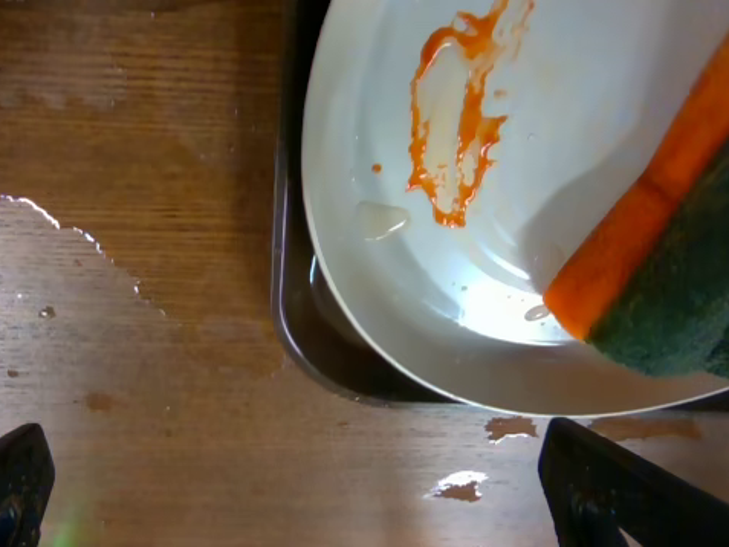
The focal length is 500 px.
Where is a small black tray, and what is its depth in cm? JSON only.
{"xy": [326, 347], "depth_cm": 17.0}
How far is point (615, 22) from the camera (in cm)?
12.4
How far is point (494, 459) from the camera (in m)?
0.22
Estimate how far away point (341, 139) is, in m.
0.13
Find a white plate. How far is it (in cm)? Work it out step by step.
Pixel: (439, 286)
Opposite edges: (526, 32), (526, 413)
Span in pixels = 413 − 32 = 381 px
Real span ≈ 11.8 cm
Distance = focal length × real span ÷ span in pixels = 500 × 11.8 ÷ 381 = 15.5 cm
